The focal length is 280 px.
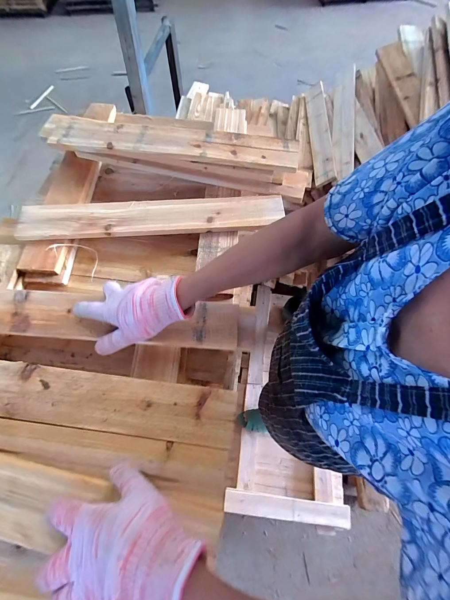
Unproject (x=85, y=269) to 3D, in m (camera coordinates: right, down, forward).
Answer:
(-0.268, -0.059, 0.536)

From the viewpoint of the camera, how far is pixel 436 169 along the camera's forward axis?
0.208m

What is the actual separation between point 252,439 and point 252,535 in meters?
0.969

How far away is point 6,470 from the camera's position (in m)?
0.331

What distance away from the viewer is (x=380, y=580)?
1539 mm

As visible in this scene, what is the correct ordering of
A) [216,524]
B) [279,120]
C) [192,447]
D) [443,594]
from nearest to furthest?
1. [443,594]
2. [216,524]
3. [192,447]
4. [279,120]

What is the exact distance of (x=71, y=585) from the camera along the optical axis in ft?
0.836

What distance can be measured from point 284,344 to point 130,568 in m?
0.351

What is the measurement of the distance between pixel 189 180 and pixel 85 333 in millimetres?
378

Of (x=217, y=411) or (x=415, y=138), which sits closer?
(x=415, y=138)

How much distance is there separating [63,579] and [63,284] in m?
0.416

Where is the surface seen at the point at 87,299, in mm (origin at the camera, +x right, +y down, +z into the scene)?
(-227, -1, 460)

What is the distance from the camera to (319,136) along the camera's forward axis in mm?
999

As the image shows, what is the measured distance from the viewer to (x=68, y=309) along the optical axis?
439 millimetres

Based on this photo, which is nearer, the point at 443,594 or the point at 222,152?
the point at 443,594

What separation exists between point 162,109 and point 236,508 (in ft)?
5.804

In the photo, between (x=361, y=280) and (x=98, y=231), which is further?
(x=98, y=231)

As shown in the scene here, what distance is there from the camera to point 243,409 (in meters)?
1.253

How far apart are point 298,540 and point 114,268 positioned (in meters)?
2.024

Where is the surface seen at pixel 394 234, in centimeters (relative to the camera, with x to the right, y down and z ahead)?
(14.8, -5.7, 24.4)

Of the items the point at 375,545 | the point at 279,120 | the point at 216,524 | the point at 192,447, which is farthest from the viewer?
the point at 375,545

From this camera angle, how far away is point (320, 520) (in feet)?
3.408

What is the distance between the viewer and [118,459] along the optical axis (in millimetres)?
353
